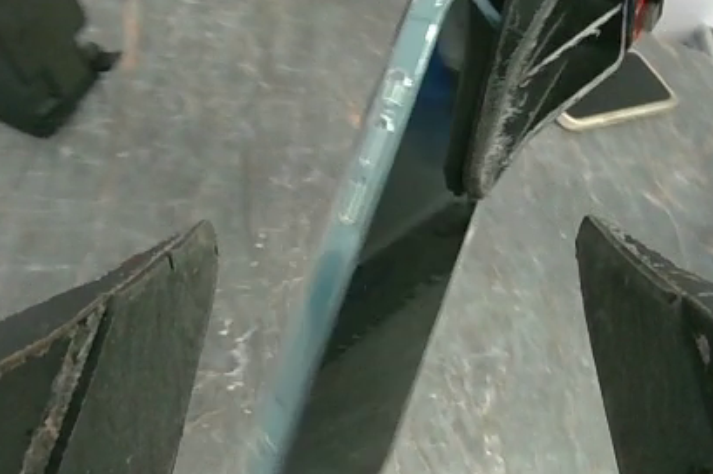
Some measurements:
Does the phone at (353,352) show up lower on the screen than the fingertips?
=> yes
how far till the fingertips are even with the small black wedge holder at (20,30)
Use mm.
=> roughly 210 millimetres
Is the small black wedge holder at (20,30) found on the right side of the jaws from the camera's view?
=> no
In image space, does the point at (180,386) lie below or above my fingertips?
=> below
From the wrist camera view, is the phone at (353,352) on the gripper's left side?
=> yes
